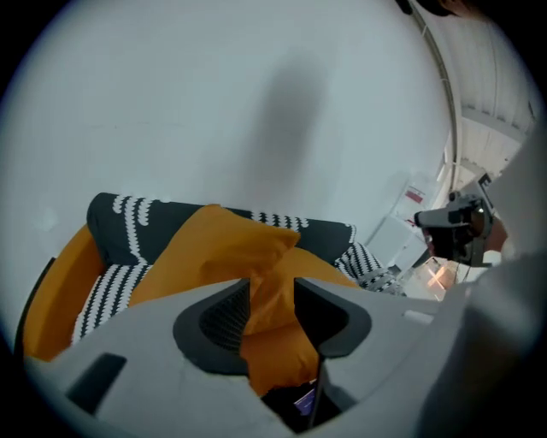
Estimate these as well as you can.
Q1. Quick one: depth of point x=207, y=191? [cm] Round it.
A1. 48

Q2. Which has the larger depth value, point x=284, y=197 or the leaning cushion at x=214, y=249? Answer 'none' if you can't see it.
A2. point x=284, y=197

